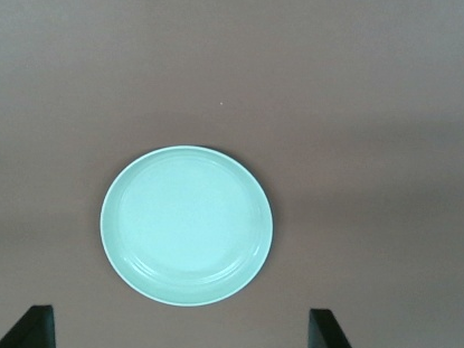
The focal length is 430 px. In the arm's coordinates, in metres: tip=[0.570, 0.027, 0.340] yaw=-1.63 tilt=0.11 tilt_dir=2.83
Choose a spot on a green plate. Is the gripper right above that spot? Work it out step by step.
Green plate: pixel (187, 226)
Where the gripper would land: (209, 146)
Error right in the image ≈ -0.028 m
Error up in the image ≈ -0.098 m
Image right, in the arm's axes = (cos(yaw), sin(yaw)) = (cos(-1.63), sin(-1.63)) = (-0.059, -0.998)
Image up, in the arm's axes = (-sin(yaw), cos(yaw)) = (0.998, -0.059)
Move = error right × image right + error up × image up = -0.028 × (-0.059, -0.998) + (-0.098) × (0.998, -0.059) = (-0.096, 0.034) m
Target = tip + move = (0.570, 0.027) + (-0.096, 0.034) = (0.474, 0.061) m
Length of the move = √((-0.096)² + 0.034²) = 0.102 m
Lined up (within 0.02 m)? 0.102 ≥ 0.02, so no
